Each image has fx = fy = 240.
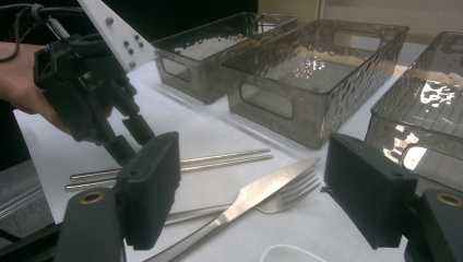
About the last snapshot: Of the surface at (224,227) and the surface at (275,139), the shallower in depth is the surface at (224,227).
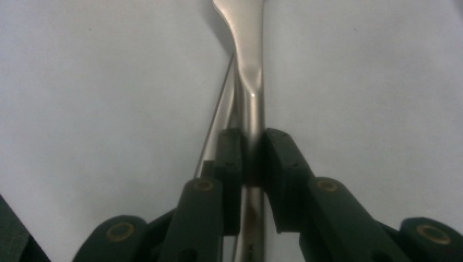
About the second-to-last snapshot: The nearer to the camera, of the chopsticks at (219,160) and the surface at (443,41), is the chopsticks at (219,160).
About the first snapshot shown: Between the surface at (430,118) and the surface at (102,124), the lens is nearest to the surface at (102,124).
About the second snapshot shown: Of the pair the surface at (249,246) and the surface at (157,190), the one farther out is the surface at (157,190).
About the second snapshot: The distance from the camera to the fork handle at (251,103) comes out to 3 inches.
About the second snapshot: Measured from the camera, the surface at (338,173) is 4 inches away.
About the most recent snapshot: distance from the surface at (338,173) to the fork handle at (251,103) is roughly 2 inches
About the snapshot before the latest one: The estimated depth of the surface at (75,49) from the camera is 8 inches.
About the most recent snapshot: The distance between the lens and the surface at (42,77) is 4 inches.
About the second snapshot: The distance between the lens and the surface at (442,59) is 4 inches.
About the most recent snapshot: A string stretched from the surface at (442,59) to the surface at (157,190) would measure 6 inches.
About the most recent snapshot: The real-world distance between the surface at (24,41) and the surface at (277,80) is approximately 5 inches.
